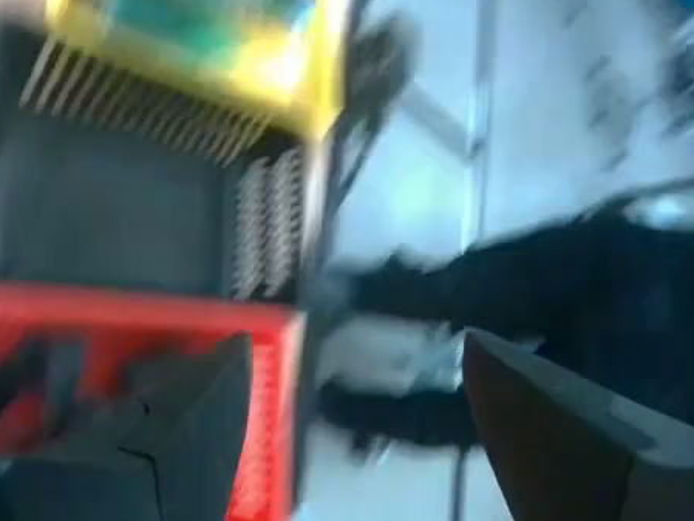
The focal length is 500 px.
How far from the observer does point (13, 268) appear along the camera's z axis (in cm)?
21.5

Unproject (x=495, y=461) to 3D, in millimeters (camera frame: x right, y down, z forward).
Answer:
(28, 38, 94)

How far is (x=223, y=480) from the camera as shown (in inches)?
3.24

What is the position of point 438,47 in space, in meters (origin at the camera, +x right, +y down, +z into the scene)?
(0.367, -0.867, 2.060)

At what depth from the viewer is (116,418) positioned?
6.5 cm

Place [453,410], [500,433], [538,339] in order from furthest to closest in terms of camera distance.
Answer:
[453,410], [538,339], [500,433]

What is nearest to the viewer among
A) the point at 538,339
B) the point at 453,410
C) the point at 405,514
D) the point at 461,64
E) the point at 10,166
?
the point at 10,166

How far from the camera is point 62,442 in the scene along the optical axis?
0.192ft

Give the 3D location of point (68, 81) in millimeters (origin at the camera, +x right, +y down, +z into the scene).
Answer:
(-126, -81, 218)

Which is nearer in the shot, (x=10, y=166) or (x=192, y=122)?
(x=10, y=166)

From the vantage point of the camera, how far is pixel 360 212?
62.97 inches

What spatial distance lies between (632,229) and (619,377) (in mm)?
206

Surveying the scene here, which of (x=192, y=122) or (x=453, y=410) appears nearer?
(x=192, y=122)

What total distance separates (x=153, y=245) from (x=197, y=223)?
3.0cm

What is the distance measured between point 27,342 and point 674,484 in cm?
20.4

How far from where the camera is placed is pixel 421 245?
1784mm

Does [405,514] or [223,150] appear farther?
[405,514]

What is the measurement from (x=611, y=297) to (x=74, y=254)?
2.287 ft

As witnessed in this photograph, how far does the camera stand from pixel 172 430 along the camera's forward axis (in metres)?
0.06

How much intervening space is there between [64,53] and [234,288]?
14.4cm

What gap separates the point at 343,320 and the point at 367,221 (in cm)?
41.0

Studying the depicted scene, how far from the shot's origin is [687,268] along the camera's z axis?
2.116ft

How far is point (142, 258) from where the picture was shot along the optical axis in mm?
259
